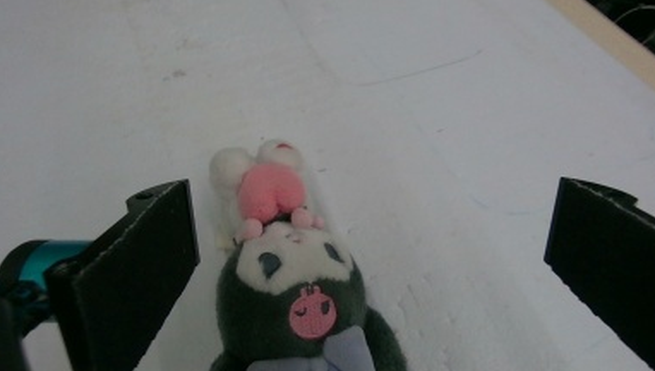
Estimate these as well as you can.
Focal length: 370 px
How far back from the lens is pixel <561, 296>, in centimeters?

19.8 centimeters.

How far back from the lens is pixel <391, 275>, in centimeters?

19.7 centimeters.

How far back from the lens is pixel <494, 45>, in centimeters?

30.6 centimeters.

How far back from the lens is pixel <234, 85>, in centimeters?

26.0 centimeters.

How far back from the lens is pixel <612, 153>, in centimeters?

25.4 centimeters.

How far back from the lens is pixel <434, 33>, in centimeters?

30.9 centimeters.

